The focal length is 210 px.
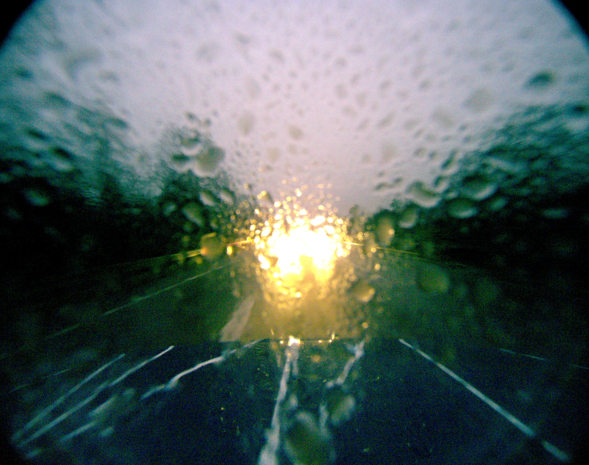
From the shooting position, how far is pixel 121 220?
20471 mm

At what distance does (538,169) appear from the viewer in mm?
22899

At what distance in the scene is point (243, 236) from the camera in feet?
146

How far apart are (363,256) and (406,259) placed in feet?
8.34

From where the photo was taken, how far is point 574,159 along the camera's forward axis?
68.8 feet

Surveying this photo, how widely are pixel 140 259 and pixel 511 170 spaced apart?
4332cm

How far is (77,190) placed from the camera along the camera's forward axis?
108 ft

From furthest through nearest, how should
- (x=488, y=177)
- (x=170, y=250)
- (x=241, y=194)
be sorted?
(x=241, y=194), (x=488, y=177), (x=170, y=250)

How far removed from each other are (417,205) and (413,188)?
41.0 inches

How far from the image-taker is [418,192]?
40.5ft

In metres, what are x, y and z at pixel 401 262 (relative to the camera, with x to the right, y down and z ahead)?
(5.21, 1.36, 10.17)

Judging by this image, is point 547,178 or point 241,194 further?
point 241,194

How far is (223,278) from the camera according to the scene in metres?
7.84

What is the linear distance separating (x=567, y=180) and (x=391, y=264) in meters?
31.8

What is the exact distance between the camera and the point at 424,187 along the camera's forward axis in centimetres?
1208

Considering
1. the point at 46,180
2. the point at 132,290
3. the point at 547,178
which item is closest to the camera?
the point at 132,290

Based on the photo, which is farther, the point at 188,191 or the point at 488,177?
the point at 488,177

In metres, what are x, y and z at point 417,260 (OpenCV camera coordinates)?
(6.19, 1.33, 10.54)

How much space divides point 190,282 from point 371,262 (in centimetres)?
819

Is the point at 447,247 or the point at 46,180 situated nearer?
the point at 447,247

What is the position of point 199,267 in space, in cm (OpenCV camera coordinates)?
(-506, 172, 1083)

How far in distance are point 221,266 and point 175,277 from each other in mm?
2555

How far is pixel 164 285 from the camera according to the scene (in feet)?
23.6
